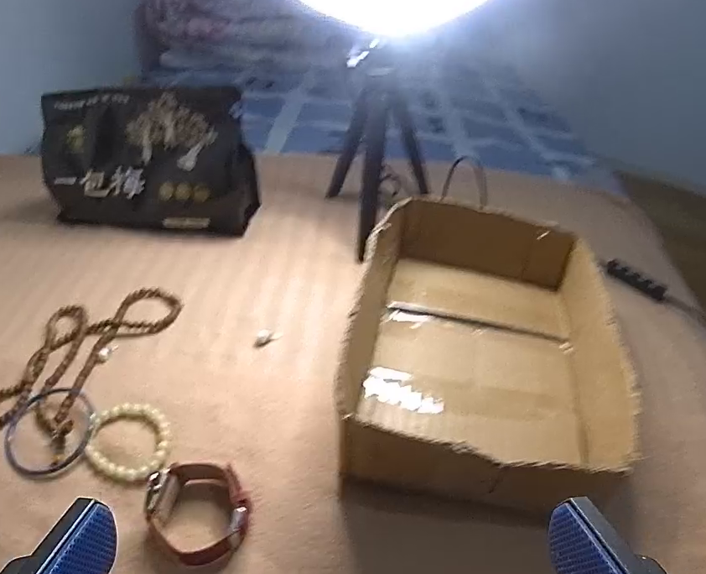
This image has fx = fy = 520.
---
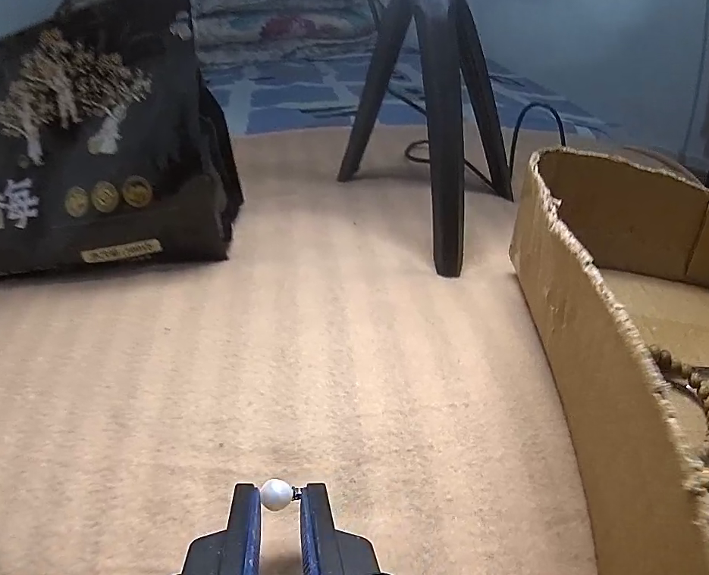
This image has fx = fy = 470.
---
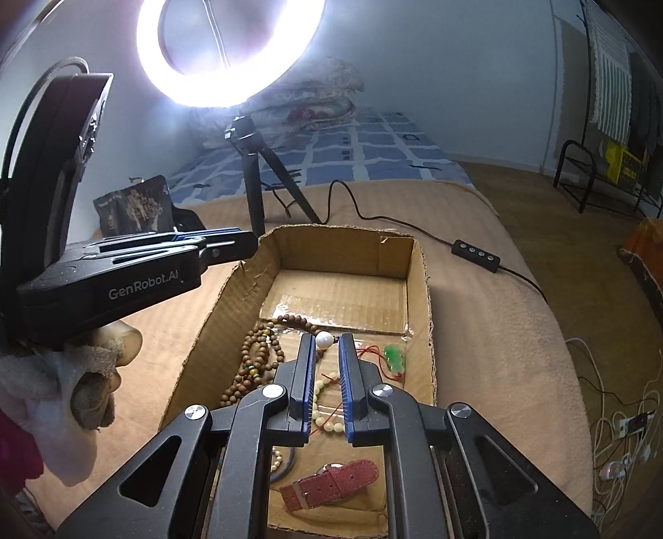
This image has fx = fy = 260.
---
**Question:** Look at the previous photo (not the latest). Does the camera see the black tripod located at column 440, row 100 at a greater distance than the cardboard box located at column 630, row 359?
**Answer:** yes

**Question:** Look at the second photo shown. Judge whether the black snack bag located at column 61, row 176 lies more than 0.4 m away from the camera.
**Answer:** no

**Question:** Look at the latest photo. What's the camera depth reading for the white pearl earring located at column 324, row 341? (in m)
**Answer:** Relative to the camera, the white pearl earring located at column 324, row 341 sits at a depth of 0.23 m.

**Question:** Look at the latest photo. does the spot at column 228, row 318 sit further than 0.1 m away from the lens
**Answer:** yes

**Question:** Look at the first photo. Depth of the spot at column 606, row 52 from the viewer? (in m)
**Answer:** Measured from the camera, the spot at column 606, row 52 is 1.49 m away.

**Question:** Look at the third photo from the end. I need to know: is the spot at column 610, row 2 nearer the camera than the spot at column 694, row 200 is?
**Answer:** yes

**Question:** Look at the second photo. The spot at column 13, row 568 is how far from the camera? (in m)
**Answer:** In camera coordinates, the spot at column 13, row 568 has a depth of 0.10 m.

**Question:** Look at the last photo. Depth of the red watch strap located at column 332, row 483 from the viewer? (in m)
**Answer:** The distance between the lens and the red watch strap located at column 332, row 483 is 0.10 m.

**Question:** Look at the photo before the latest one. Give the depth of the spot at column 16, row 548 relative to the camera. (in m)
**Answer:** The spot at column 16, row 548 is at a depth of 0.11 m.

